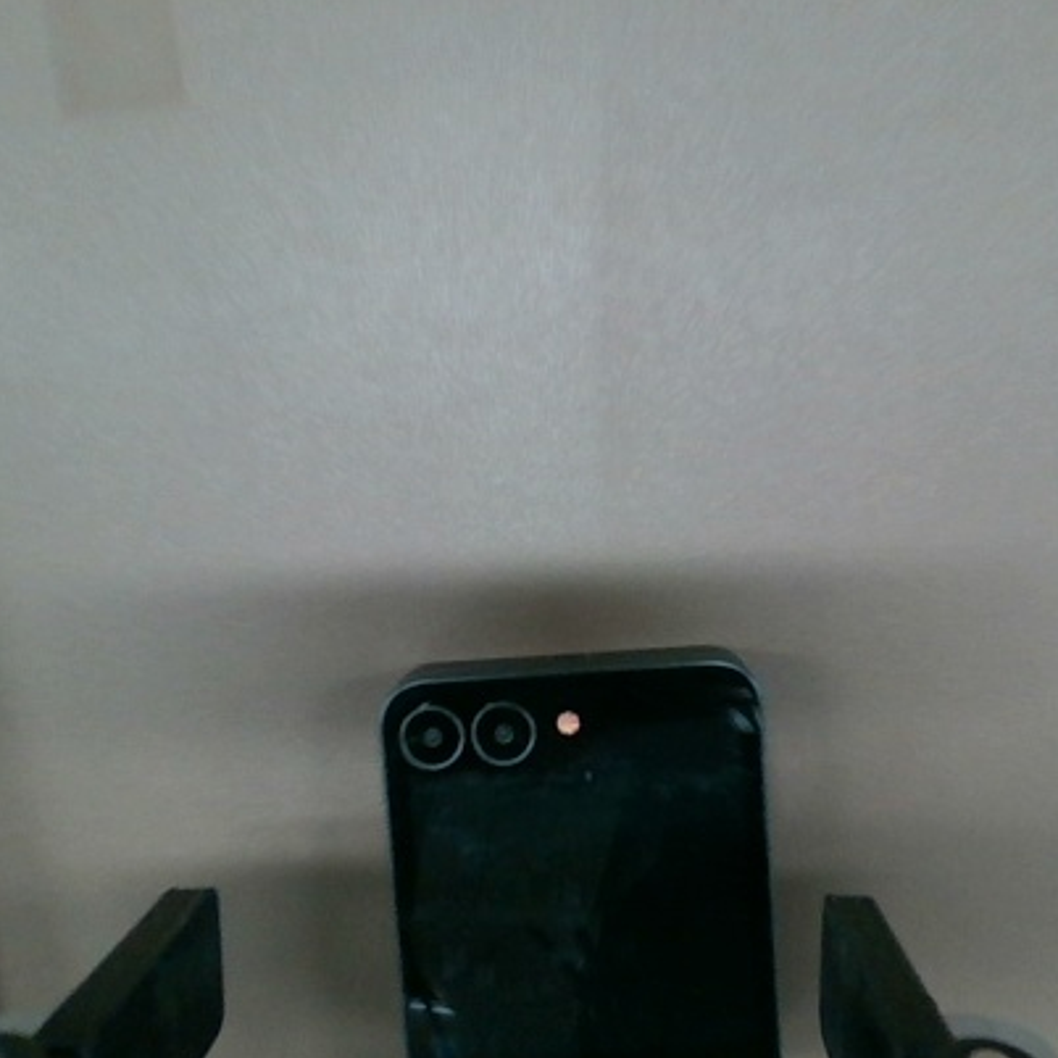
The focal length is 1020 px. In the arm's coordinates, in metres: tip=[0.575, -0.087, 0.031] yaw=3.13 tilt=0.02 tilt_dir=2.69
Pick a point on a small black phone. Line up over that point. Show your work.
Small black phone: pixel (575, 798)
Where the gripper would land: (528, 864)
Offset right in the image ≈ 0.009 m
Offset up in the image ≈ 0.012 m
Image right, in the arm's axes = (cos(yaw), sin(yaw)) = (cos(3.13), sin(3.13)) = (-1.000, 0.012)
Image up, in the arm's axes = (-sin(yaw), cos(yaw)) = (-0.012, -1.000)
Move = offset right · image right + offset up · image up = 0.009 · (-1.000, 0.012) + 0.012 · (-0.012, -1.000) = (-0.009, -0.012) m
New position = tip + move = (0.575, -0.087) + (-0.009, -0.012) = (0.566, -0.099) m
Distance to move = √((-0.009)² + (-0.012)²) = 0.015 m
Lined up before the move (within 0.02 m)? 0.015 < 0.02, so yes
